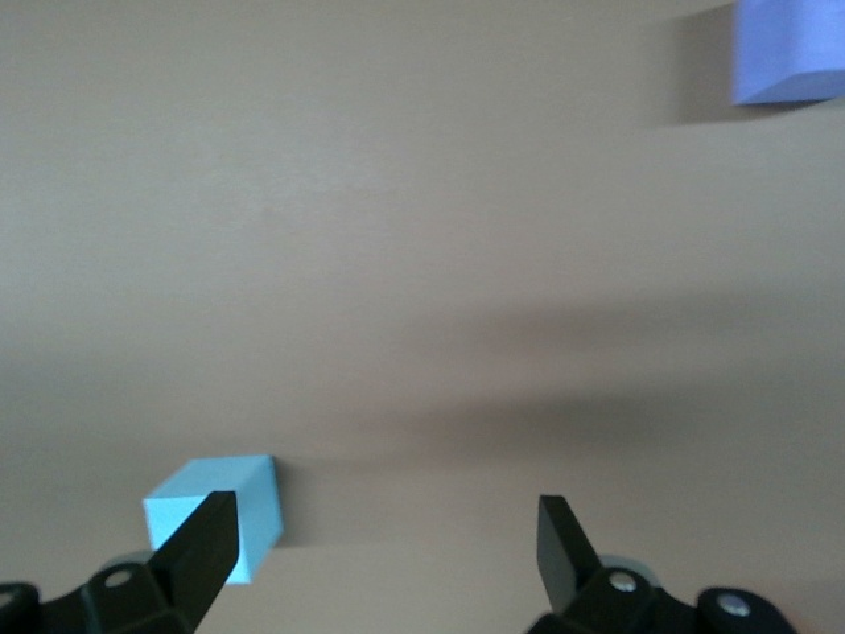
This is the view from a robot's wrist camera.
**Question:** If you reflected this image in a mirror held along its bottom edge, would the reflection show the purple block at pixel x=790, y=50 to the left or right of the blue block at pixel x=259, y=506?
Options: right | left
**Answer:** right

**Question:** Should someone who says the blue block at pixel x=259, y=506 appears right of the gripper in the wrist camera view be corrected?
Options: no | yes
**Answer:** yes

